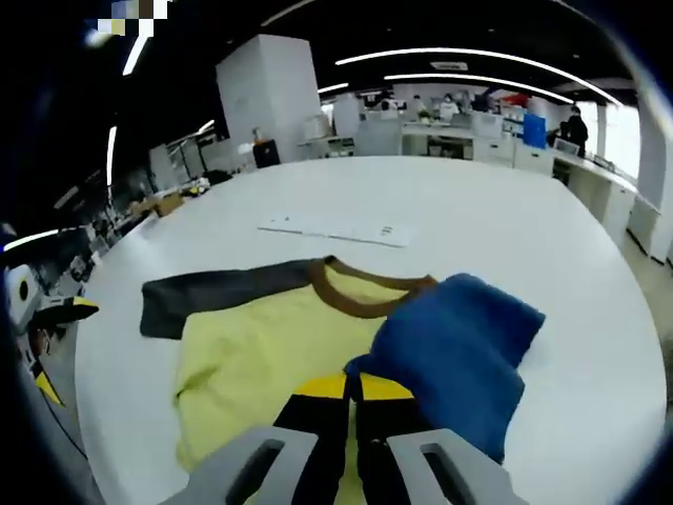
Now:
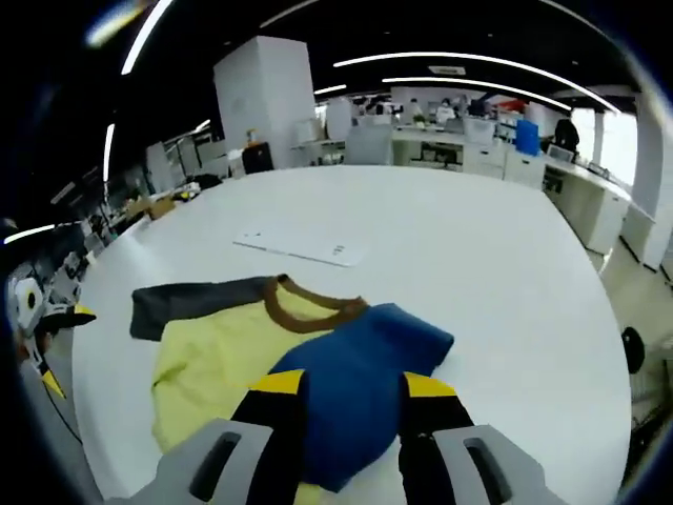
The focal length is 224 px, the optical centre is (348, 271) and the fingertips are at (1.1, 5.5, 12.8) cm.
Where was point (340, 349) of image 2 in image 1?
[434, 324]
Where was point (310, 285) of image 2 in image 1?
[364, 266]
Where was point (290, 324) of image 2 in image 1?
[352, 308]
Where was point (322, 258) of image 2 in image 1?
[369, 239]
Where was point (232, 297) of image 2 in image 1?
[270, 283]
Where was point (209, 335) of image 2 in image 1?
[245, 326]
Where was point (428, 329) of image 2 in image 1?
[516, 303]
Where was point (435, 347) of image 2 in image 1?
[528, 324]
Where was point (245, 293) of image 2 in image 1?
[285, 278]
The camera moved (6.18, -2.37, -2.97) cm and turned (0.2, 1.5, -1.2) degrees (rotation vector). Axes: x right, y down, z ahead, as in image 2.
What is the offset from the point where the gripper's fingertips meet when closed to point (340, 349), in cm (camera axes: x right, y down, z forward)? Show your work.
In image 1: (434, 324)
Lens distortion: small
Corrected for the turn = (434, 324) rotated by (-0.2, -1.5, 1.2) degrees = (426, 326)
Shift in x = 426 - 340 = 86 px
Pixels from centre = 426 - 348 = 78 px
Depth = (focal length * move right - pixels from centre * move ahead) / shift = (224 * 6.18 - 78 * (-2.97)) / 86 = (1384.32 - (-231.66)) / 86 = 1615.98 / 86 = 18.8 cm
Right of the camera: about -0.7 cm
Down from the camera: about 6.9 cm
Offset = (right, down, depth) - fingertips = (-0.7, 6.9, 18.8) - (1.1, 5.5, 12.8) = (-1.8, 1.4, 6.0) cm
Between the fingers? no
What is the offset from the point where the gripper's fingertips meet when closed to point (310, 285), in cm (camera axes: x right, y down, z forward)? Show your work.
In image 1: (364, 266)
Lens distortion: small
Corrected for the turn = (364, 266) rotated by (-0.2, -1.5, 1.2) degrees = (358, 267)
Shift in x = 358 - 310 = 48 px
Pixels from centre = 358 - 348 = 10 px
Depth = (focal length * move right - pixels from centre * move ahead) / shift = (224 * 6.18 - 10 * (-2.97)) / 48 = (1384.32 - (-29.7)) / 48 = 1414.02 / 48 = 29.5 cm
Right of the camera = (x - centre x) * depth / focal length = (310 - 348) * 29.5 / 224 = -5.0 cm
Down from the camera = (y - centre y) * depth / focal length = (285 - 271) * 29.5 / 224 = 1.8 cm
Offset = (right, down, depth) - fingertips = (-5.0, 1.8, 29.5) - (1.1, 5.5, 12.8) = (-6.1, -3.7, 16.7) cm
Between the fingers? no
